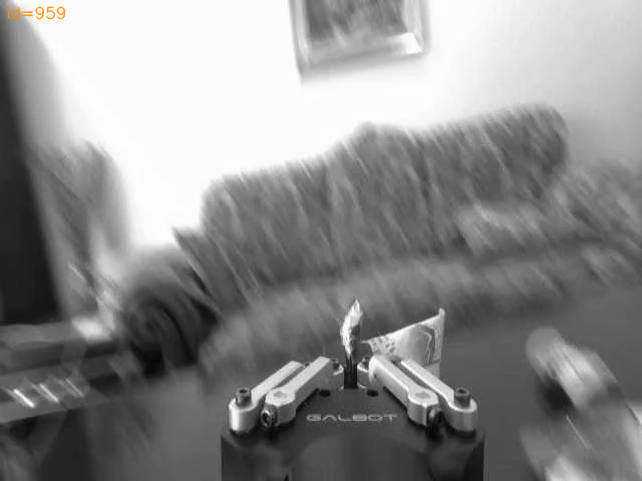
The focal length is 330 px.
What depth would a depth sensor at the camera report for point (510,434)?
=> approx. 43 cm
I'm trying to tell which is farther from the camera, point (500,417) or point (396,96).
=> point (396,96)
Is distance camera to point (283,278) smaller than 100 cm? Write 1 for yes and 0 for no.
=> 0
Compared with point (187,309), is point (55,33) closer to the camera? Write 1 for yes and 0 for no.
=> 0
